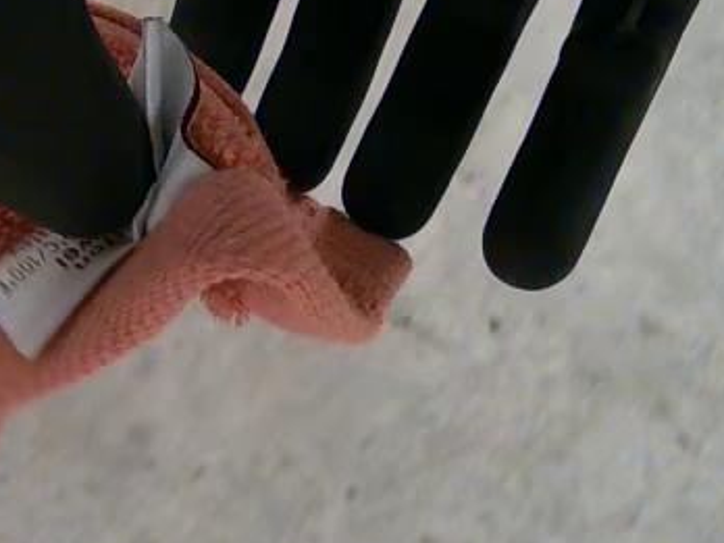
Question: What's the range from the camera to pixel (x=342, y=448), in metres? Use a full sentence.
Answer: Pixel (x=342, y=448) sits 0.546 metres from the camera.

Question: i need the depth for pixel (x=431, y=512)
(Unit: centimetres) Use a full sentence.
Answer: The estimated depth of pixel (x=431, y=512) from the camera is 54.3 centimetres.

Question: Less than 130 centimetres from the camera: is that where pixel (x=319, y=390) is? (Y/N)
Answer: Y

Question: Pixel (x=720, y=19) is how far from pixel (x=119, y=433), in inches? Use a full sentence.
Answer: Taking depth into account, pixel (x=119, y=433) and pixel (x=720, y=19) are 21.8 inches apart.

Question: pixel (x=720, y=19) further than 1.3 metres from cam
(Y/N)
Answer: N

